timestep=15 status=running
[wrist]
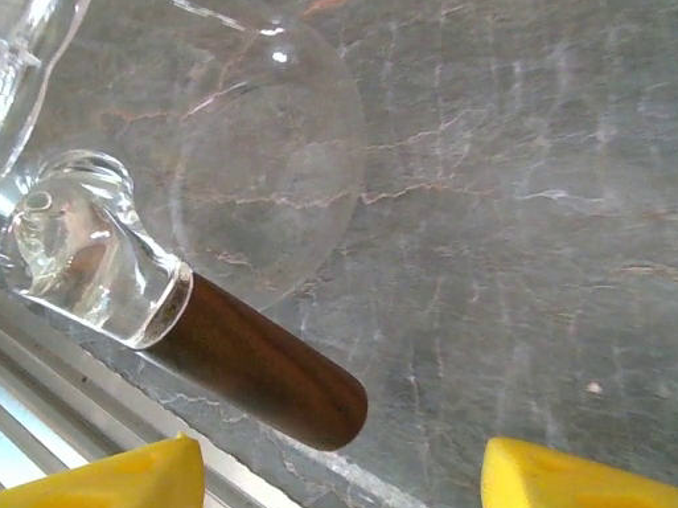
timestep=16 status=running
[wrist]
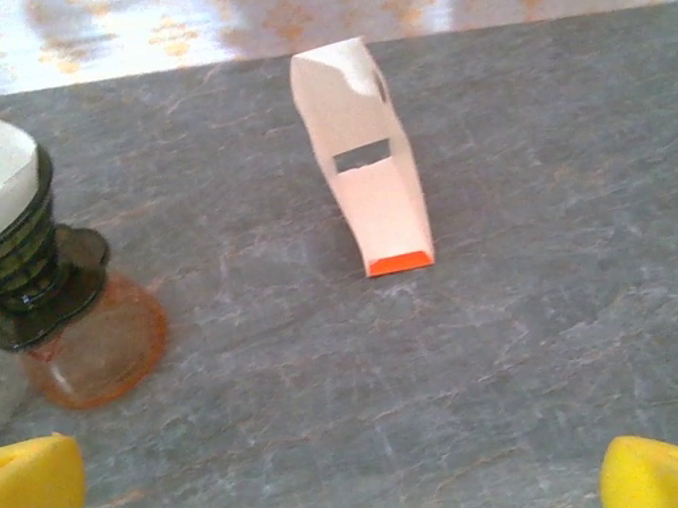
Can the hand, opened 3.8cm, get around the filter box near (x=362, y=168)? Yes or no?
no

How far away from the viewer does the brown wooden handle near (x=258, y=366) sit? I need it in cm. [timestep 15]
11.2cm

